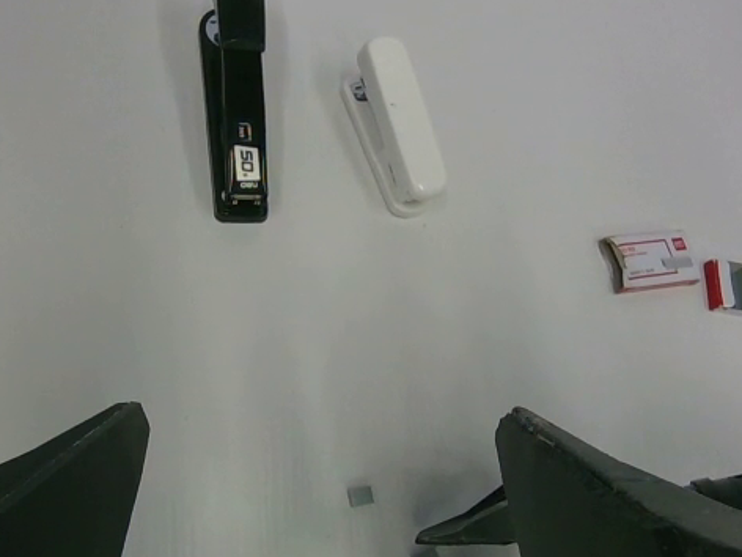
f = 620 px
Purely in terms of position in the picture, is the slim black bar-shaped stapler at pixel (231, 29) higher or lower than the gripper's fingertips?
The slim black bar-shaped stapler at pixel (231, 29) is higher in the picture.
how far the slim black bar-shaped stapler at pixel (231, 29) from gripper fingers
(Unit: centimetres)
27.5 centimetres, roughly.
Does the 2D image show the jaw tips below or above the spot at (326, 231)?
In the 2D image, the jaw tips are below the spot at (326, 231).
